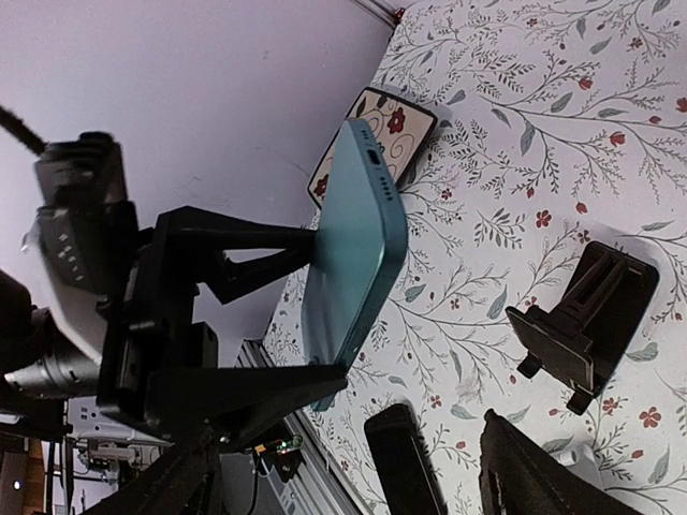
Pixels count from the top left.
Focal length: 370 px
Report the teal phone at 361,238's offset above or below the gripper's aim line in the end effector's frame. In centimeters, please. No need to be exact. 4 cm up
Measure the sideways offset of the small black bracket at 578,340 from the jaws. In centimeters, please. No need to be exact. 13 cm right
How much does the wrist need to advance for the fingertips to be even with the small black bracket at 578,340? In centimeters, please. No need to be exact. ~8 cm
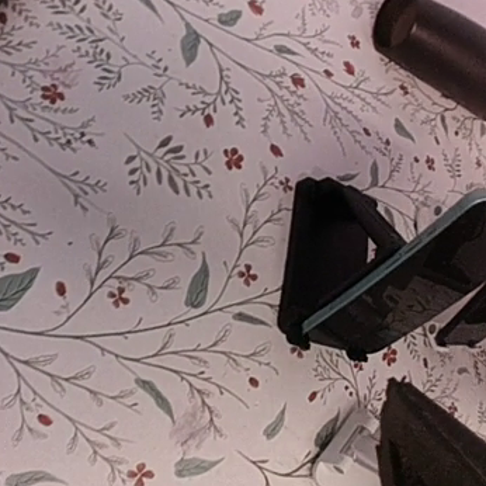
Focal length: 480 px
Measure the sideways offset of the phone at 481,235 from the jaws. In centimeters, please. No need to be exact. 15 cm right
How much does the wrist need to advance for the fingertips to be even with the phone at 481,235? In centimeters, please. No need to be exact. ~11 cm
